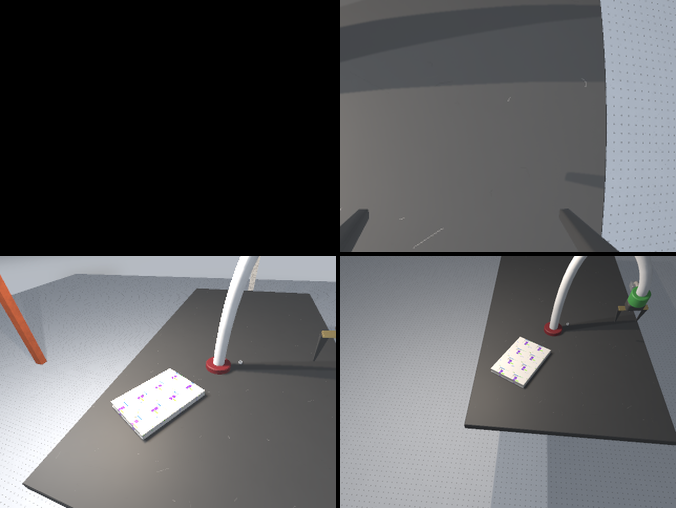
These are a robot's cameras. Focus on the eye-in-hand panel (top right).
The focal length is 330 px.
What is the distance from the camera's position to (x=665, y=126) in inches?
41.70

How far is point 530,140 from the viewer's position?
27.2 centimetres

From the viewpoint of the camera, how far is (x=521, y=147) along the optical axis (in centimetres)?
26.9

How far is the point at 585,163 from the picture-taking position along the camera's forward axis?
281 millimetres

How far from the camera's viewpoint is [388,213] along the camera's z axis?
0.242 m

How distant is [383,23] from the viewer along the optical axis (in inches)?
9.96

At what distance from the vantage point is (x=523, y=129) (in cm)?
27.1

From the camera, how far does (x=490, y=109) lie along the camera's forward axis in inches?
10.49
